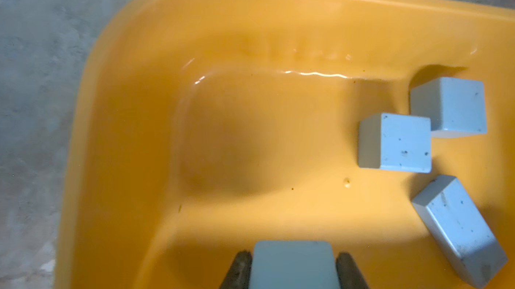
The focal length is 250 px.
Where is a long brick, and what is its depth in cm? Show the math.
Pixel: (461, 231)
Opposite edges: (440, 245), (482, 217)
Size in the image = √((482 − 440)² + (245 − 217)²) = 50 px
Physical size ≈ 3.1 cm
Distance from the camera = focal length × physical size ÷ size in the image = 250 × 3.1 ÷ 50 = 15.5 cm
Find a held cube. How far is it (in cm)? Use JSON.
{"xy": [293, 281], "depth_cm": 8.0}
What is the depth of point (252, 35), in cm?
12.7
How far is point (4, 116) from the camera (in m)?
0.140
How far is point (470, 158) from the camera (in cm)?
17.2
